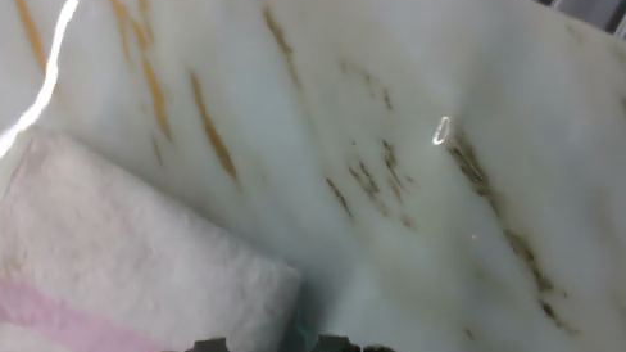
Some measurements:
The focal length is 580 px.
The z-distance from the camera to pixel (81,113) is 34.6 centimetres.
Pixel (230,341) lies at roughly 29.0 centimetres from the camera.
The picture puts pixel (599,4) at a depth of 33.5 centimetres.
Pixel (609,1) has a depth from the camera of 33.5 centimetres.
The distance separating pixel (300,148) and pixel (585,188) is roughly 16.0 centimetres.
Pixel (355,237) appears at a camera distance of 33.9 centimetres.
